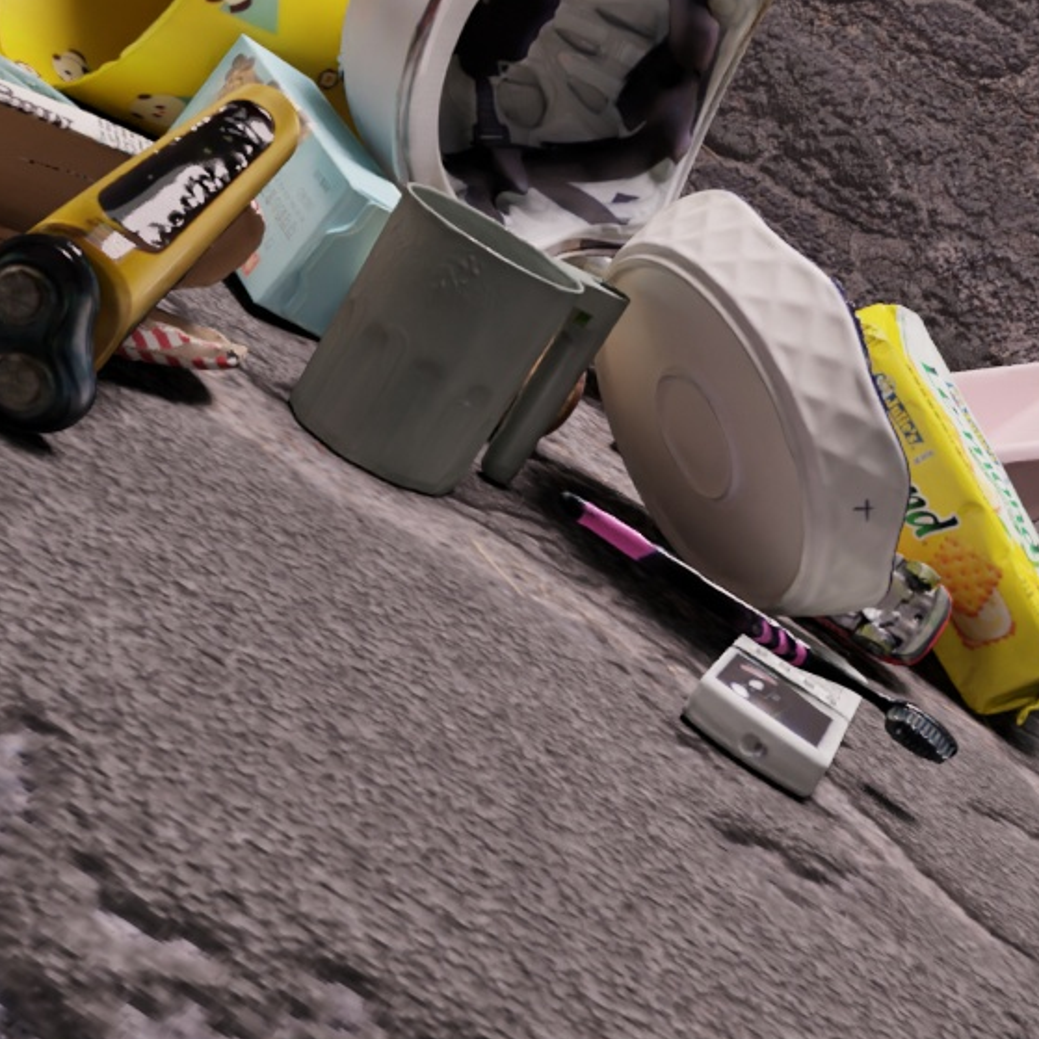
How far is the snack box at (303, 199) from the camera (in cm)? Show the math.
Edge pixels: (180, 115), (366, 259)
Real size ~ 11.7 cm
Size in pixels = sqrt((366 - 180)**2 + (259 - 115)**2) = 235 px
Focal length ~ 1710 px
Distance = focal length * real size / size in pixels = 1710 * 11.7 / 235 = 85.1 cm
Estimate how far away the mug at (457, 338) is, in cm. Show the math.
Edge pixels: (515, 235), (378, 478)
Real size ~ 11.8 cm
Size in pixels = sqrt((515 - 378)**2 + (478 - 235)**2) = 279 px
Distance = focal length * real size / size in pixels = 1710 * 11.8 / 279 = 72.3 cm
